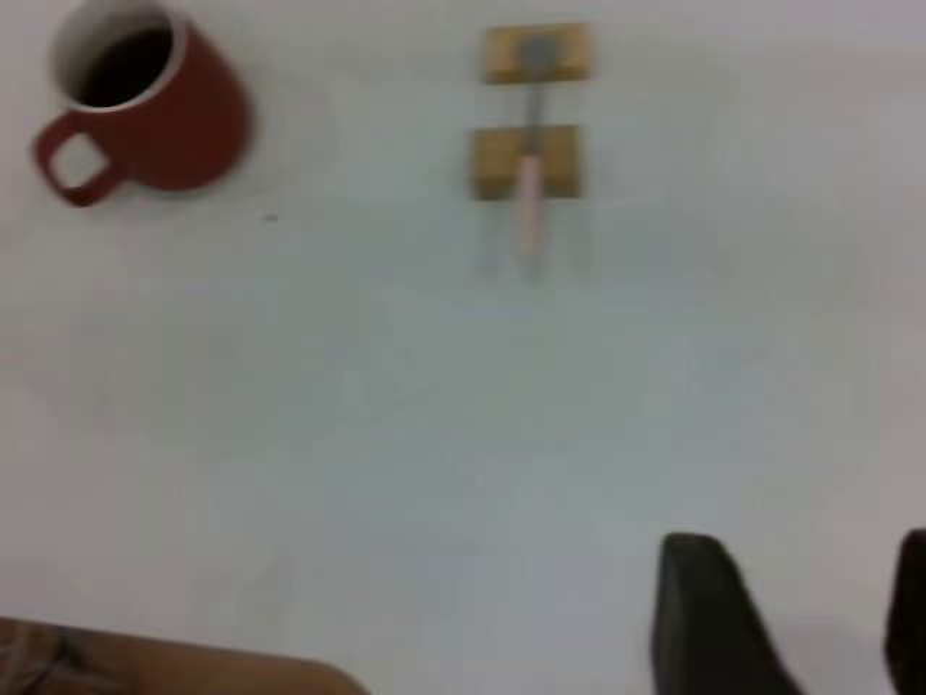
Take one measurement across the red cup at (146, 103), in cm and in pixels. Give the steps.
Real size ~ 10.7 cm
Endpoints: (64, 103), (248, 103)
Apparent size = 248 - 64 = 184 px
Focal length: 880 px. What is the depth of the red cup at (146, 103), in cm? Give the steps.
Distance = focal length * real size / apparent size = 880 * 10.7 / 184 = 51.2 cm
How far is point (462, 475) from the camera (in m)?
0.477
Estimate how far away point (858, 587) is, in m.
0.433
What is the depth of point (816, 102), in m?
0.519
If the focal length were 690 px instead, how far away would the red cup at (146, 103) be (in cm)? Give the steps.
Distance = focal length * real size / apparent size = 690 * 10.7 / 184 = 40.1 cm
